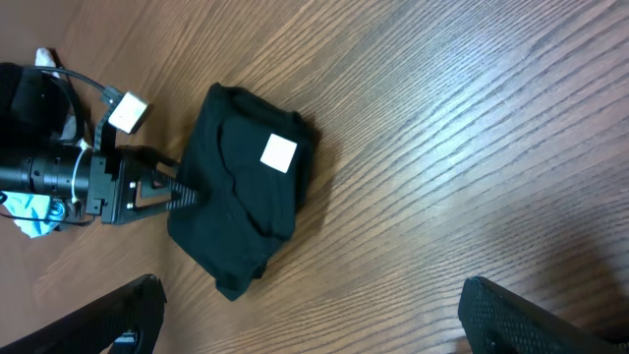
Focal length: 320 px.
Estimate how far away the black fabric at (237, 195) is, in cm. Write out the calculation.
True span ≈ 21.9 cm
Edges: (208, 271), (272, 105)
Span in pixels = √((272 − 208)² + (271 − 105)²) = 178 px
Distance from the camera = focal length × true span / span in pixels = 320 × 21.9 / 178 = 39.4 cm
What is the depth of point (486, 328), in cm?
8.2
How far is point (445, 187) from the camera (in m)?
0.269
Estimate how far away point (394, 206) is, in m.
0.294
